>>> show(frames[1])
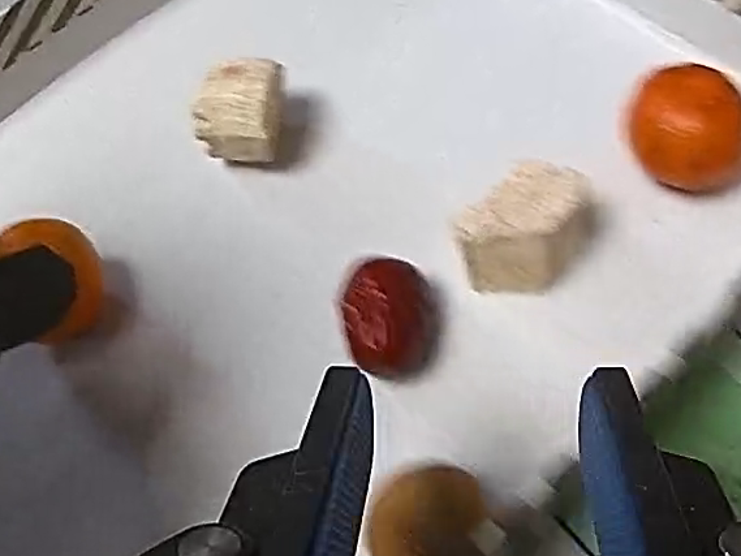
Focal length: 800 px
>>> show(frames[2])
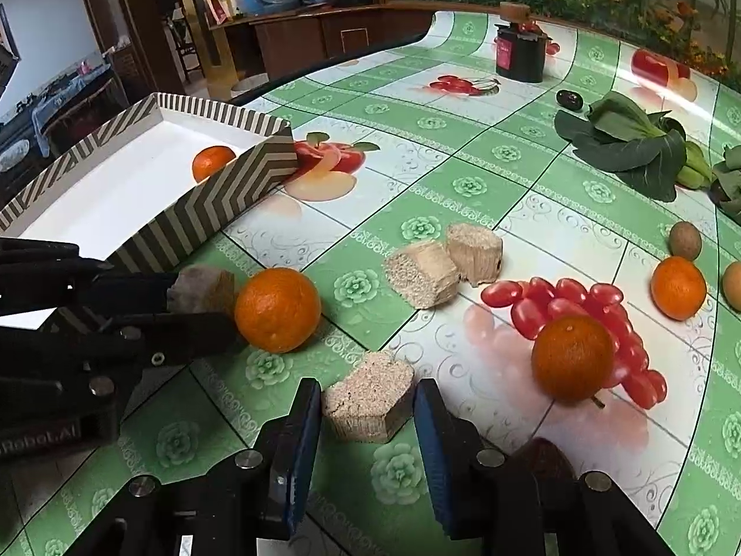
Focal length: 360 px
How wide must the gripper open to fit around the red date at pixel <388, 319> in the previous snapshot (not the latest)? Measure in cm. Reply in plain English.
From the image, the width of the red date at pixel <388, 319> in the previous snapshot (not the latest) is estimated at 2.1 centimeters.

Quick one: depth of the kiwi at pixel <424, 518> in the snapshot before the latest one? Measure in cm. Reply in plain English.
The z-distance from the camera to the kiwi at pixel <424, 518> in the snapshot before the latest one is 14.0 centimeters.

